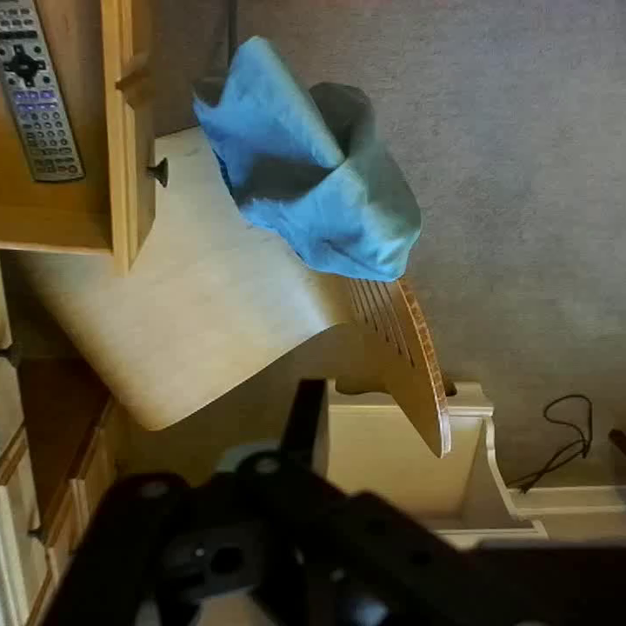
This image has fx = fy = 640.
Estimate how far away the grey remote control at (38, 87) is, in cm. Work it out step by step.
Real span ≈ 5.4 cm
Edge pixels: (6, 97), (58, 81)
Span in pixels = √((58 − 6)² + (97 − 81)²) = 54 px
Depth = focal length × real span ÷ span in pixels = 640 × 5.4 ÷ 54 = 64.0 cm
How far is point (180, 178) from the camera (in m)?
0.886
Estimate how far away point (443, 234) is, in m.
1.477
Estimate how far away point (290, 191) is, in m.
0.631
